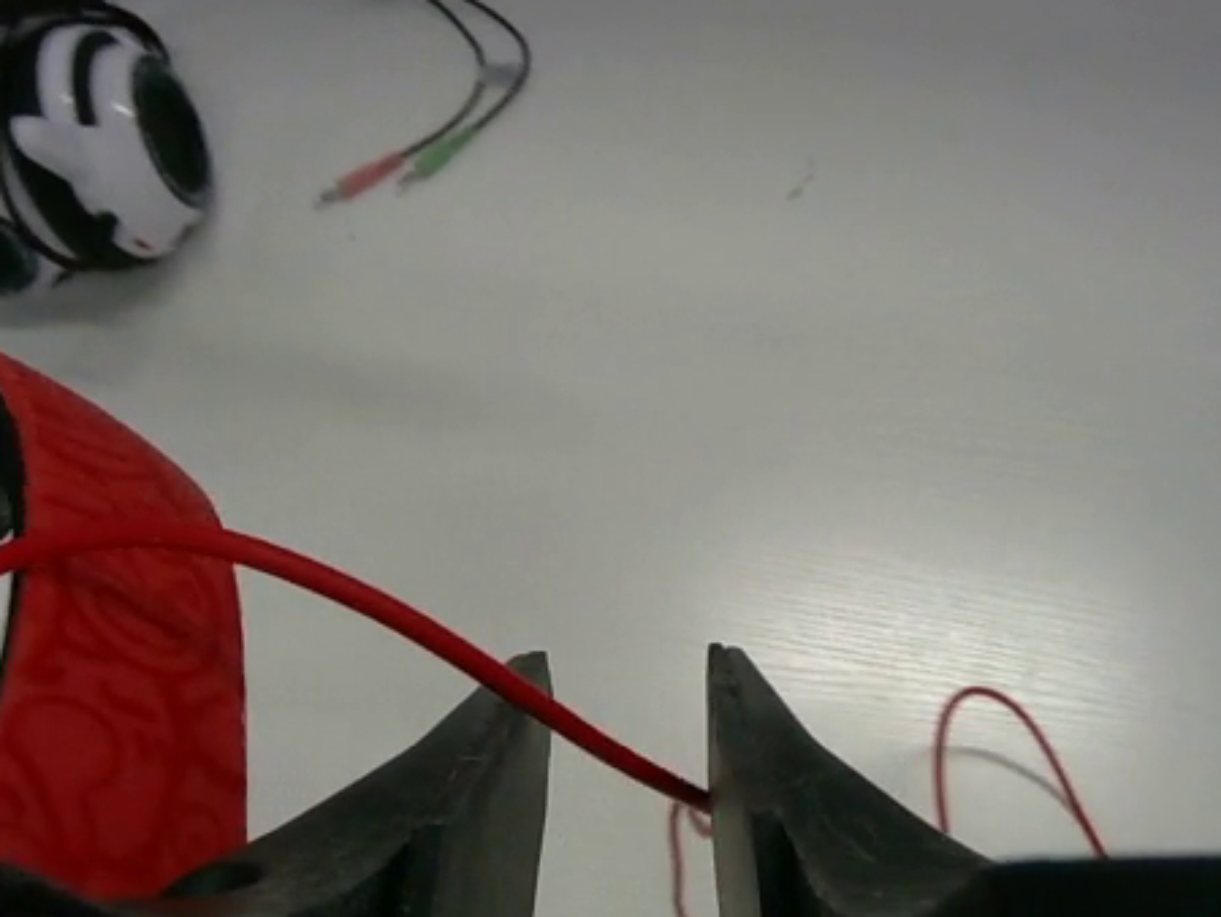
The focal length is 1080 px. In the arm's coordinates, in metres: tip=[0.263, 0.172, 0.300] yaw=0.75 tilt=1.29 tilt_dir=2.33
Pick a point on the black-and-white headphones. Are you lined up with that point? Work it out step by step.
Black-and-white headphones: at (12, 142)
Going straight down, the gripper lands at: (698, 882)
Offset right in the image ≈ -0.266 m
Offset up in the image ≈ 0.276 m
Image right, in the arm's axes = (cos(yaw), sin(yaw)) = (cos(0.75), sin(0.75)) = (0.732, 0.682)
Image up, in the arm's axes = (-sin(yaw), cos(yaw)) = (-0.682, 0.732)
Move = offset right × image right + offset up × image up = -0.266 × (0.732, 0.682) + 0.276 × (-0.682, 0.732) = (-0.383, 0.021) m
New position = tip + move = (0.263, 0.172) + (-0.383, 0.021) = (-0.120, 0.193) m
Distance to move = √((-0.383)² + 0.021²) = 0.384 m
Lined up (within 0.02 m)? 0.384 ≥ 0.02, so no
